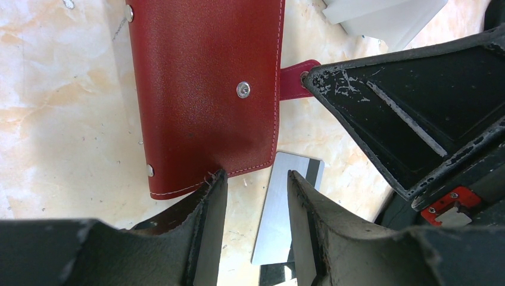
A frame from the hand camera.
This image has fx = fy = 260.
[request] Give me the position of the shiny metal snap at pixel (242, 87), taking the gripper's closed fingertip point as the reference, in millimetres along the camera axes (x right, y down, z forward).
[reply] -8, -49, -9
